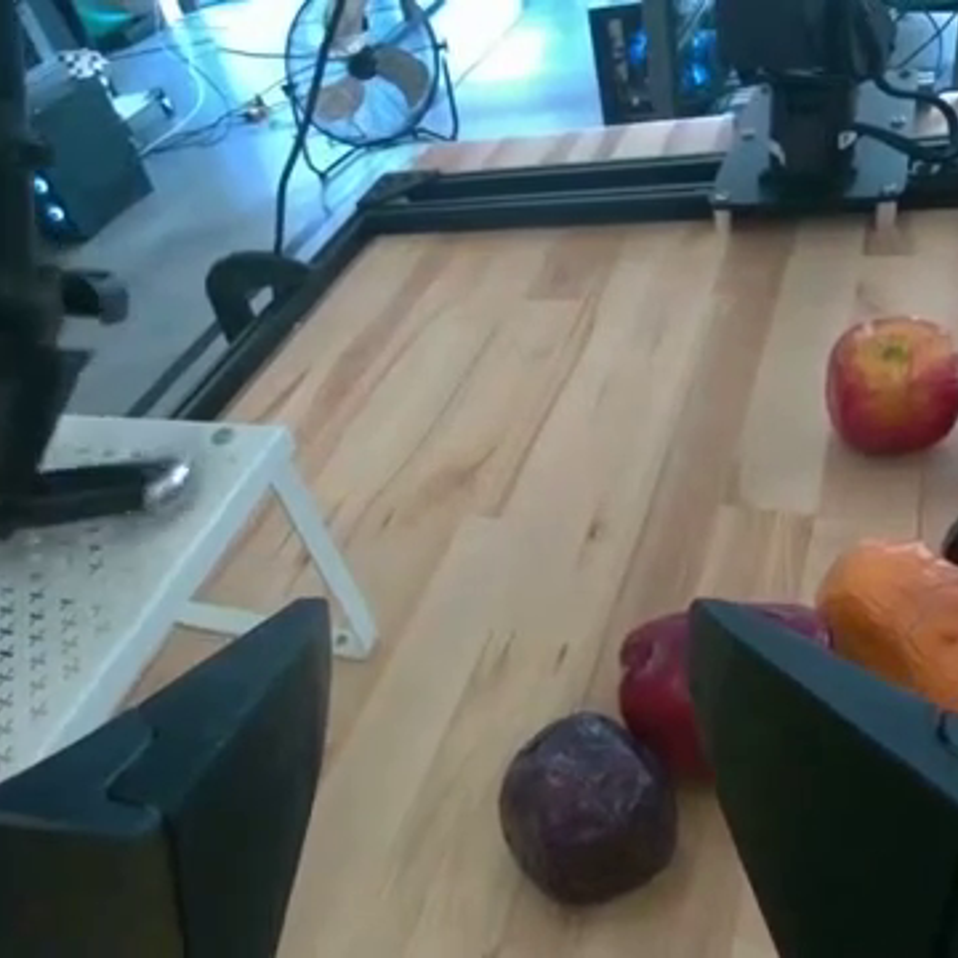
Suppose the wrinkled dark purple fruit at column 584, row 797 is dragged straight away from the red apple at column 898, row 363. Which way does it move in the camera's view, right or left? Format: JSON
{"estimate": "left"}
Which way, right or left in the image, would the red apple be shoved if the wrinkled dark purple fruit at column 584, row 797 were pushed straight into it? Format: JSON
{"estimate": "right"}
